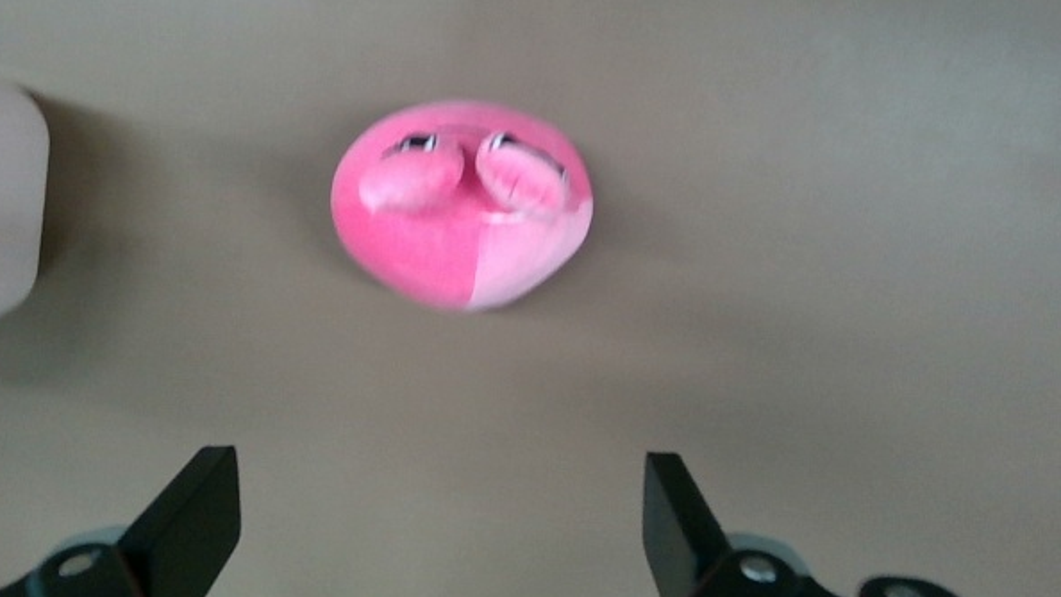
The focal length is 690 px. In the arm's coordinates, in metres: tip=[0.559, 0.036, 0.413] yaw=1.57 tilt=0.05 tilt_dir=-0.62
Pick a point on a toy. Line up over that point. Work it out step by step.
Toy: pixel (463, 226)
Where the gripper would land: (483, 248)
Gap right in the image ≈ -0.012 m
Gap up in the image ≈ 0.016 m
Image right, in the arm's axes = (cos(yaw), sin(yaw)) = (cos(1.57), sin(1.57)) = (0.001, 1.000)
Image up, in the arm's axes = (-sin(yaw), cos(yaw)) = (-1.000, 0.001)
Move = gap right · image right + gap up · image up = -0.012 · (0.001, 1.000) + 0.016 · (-1.000, 0.001) = (-0.016, -0.012) m
Target = tip + move = (0.559, 0.036) + (-0.016, -0.012) = (0.543, 0.024) m
Distance to move = √((-0.016)² + (-0.012)²) = 0.02000 m
Lined up to begin with (within 0.02 m)? 0.02000 ≥ 0.02, so no
